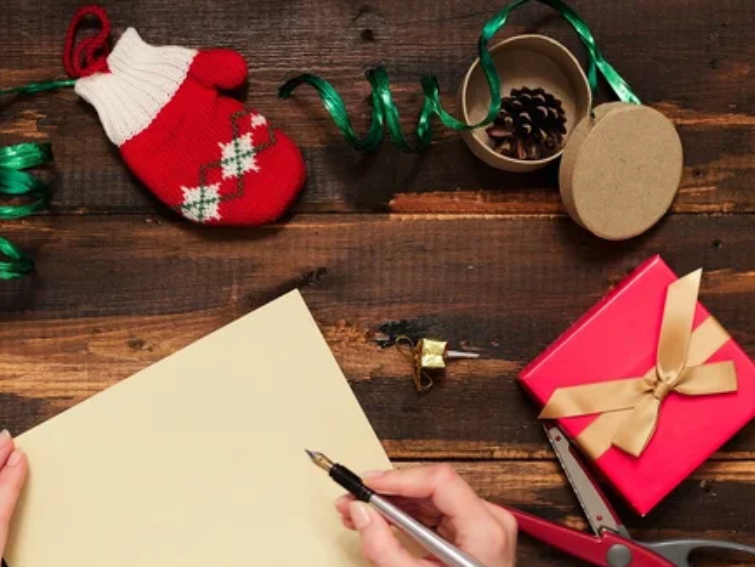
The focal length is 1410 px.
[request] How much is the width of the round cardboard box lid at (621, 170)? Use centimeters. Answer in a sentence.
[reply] The estimated width of the round cardboard box lid at (621, 170) is 8.4 centimeters.
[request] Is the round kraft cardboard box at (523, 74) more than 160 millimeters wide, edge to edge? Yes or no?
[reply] no
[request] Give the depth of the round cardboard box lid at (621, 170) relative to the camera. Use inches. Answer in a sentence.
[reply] The depth of the round cardboard box lid at (621, 170) is 34.1 inches.
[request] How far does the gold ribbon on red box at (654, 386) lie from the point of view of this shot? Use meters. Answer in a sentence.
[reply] The gold ribbon on red box at (654, 386) sits 0.872 meters from the camera.
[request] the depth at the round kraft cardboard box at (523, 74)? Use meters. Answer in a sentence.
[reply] The round kraft cardboard box at (523, 74) has a depth from the camera of 0.896 meters.
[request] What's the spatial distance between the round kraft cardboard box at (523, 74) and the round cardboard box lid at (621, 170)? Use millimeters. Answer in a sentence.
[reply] The distance separating the round kraft cardboard box at (523, 74) and the round cardboard box lid at (621, 170) is roughly 89 millimeters.
